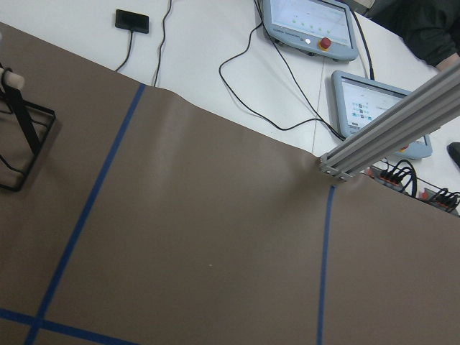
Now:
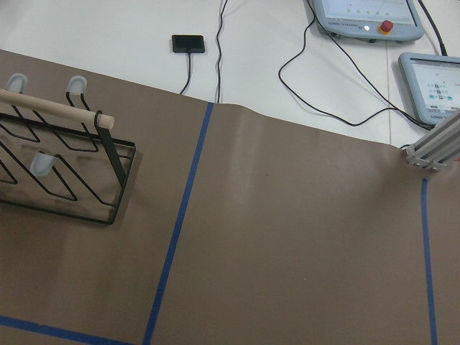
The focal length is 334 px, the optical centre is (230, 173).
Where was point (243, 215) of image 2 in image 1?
[159, 199]
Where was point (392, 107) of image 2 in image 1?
[319, 118]
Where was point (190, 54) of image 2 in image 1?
[132, 33]
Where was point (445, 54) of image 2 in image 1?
[372, 79]
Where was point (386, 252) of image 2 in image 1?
[288, 247]
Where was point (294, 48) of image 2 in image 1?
[238, 47]
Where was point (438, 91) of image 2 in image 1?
[361, 110]
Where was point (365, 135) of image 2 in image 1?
[290, 140]
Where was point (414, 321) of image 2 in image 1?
[302, 311]
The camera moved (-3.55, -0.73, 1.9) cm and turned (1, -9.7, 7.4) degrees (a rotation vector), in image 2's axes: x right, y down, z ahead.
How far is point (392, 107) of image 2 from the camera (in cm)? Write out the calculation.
Match in image 1: (319, 118)
Lens distortion: small
Corrected for the turn = (319, 118) rotated by (-1, 9.7, -7.4) degrees = (374, 105)
Parallax in x = 374 - 392 = -18 px
Pixels from centre = 374 - 230 = 144 px
Depth = (focal length * move right - pixels from centre * move ahead) / parallax = (334 * (-3.55) - 144 * 1.9) / (-18) = (-1185.7 - 273.6) / (-18) = -1459.3 / (-18) = 81.1 cm
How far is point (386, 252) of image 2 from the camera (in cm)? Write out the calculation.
Match in image 1: (288, 247)
Lens distortion: small
Corrected for the turn = (288, 247) rotated by (-1, 9.7, -7.4) degrees = (359, 245)
Parallax in x = 359 - 386 = -27 px
Pixels from centre = 359 - 230 = 129 px
Depth = (focal length * move right - pixels from centre * move ahead) / parallax = (334 * (-3.55) - 129 * 1.9) / (-27) = (-1185.7 - 245.1) / (-27) = -1430.8 / (-27) = 53.0 cm
